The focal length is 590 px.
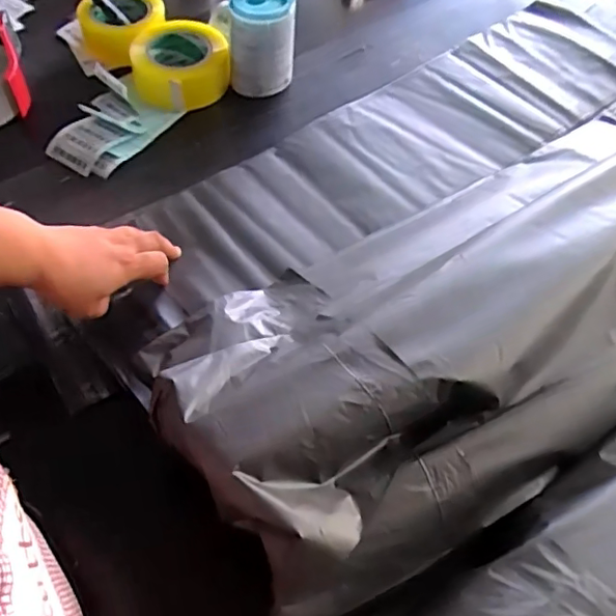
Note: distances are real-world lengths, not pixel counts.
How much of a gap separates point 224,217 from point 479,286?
0.303 meters

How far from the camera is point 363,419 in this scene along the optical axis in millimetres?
409

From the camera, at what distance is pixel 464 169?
2.421 ft

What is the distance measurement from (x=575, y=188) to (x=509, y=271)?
0.146 metres

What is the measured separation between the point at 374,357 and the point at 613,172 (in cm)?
32.0

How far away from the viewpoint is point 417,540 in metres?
0.441

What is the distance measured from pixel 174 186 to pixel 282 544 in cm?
44.6

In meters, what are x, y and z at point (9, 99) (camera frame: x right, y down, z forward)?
(-0.372, -0.260, 0.726)

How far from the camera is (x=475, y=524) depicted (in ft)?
1.522

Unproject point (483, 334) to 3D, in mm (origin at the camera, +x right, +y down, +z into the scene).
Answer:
(129, 21, 450)

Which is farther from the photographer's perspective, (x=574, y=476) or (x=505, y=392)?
(x=574, y=476)

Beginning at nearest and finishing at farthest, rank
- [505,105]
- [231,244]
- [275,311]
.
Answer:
[275,311] < [231,244] < [505,105]

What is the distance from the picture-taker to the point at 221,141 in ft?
2.445

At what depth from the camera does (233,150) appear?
28.67 inches

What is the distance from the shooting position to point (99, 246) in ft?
1.745

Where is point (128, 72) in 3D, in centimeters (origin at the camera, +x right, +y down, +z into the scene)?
(-24.5, -31.7, 80.5)

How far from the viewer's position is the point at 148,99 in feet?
2.580

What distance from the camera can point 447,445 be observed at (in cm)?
45.7

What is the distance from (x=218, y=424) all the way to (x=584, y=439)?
0.305 m

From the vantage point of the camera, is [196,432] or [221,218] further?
[221,218]

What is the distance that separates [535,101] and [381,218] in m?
0.332

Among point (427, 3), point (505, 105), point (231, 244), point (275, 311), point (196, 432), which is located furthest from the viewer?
point (427, 3)

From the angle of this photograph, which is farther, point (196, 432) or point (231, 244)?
point (231, 244)
